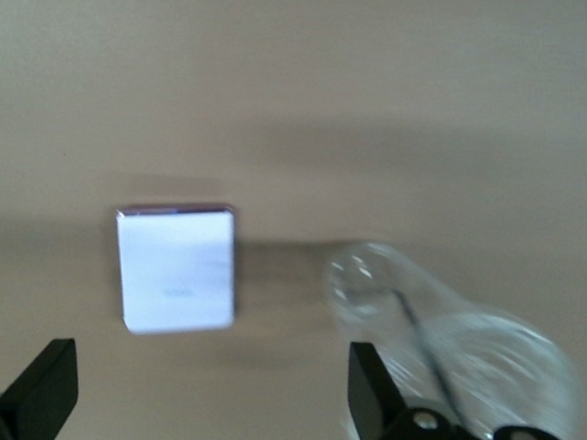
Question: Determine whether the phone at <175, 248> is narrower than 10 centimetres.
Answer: yes

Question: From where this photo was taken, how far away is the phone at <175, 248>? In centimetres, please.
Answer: 31.5 centimetres

